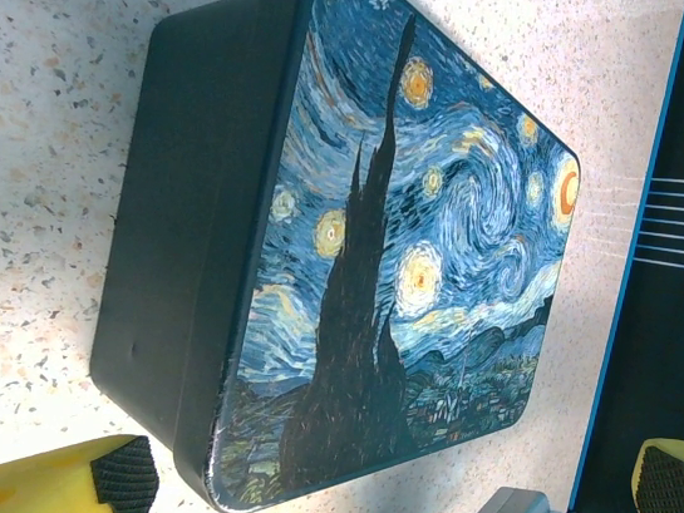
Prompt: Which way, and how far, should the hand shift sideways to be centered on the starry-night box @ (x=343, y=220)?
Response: My estimate is 1.2 centimetres left.

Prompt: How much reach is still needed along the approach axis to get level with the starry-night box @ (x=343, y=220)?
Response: 4.4 centimetres along the approach axis.

